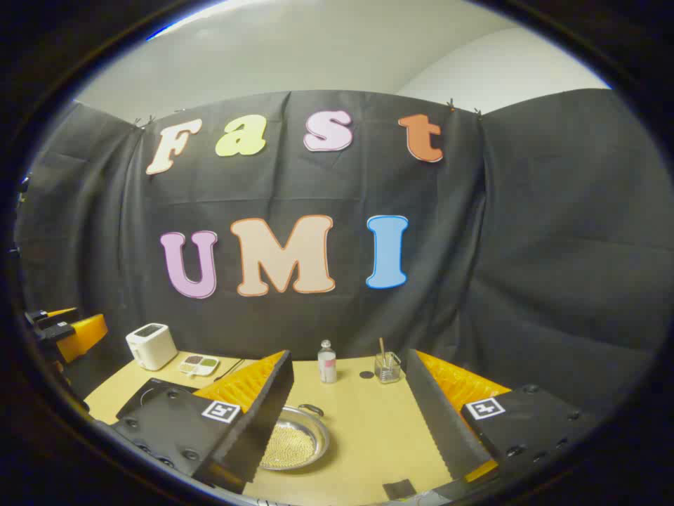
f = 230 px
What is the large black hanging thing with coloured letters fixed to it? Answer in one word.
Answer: Curtain
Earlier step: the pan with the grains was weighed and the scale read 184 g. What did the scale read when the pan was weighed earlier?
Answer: The scale read 184 g.
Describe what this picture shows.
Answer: A fisheye view past two black and orange gripper fingers shows a light wooden table with a metal pan of small yellowish grains, a small bottle, a glass container and a white box-shaped item, in front of a black cloth with colourful letters.
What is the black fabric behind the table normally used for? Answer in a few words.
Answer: Covering or hiding a background
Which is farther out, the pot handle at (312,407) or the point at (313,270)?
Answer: the point at (313,270)
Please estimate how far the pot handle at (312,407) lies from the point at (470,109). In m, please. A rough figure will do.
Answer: approximately 1.67 meters
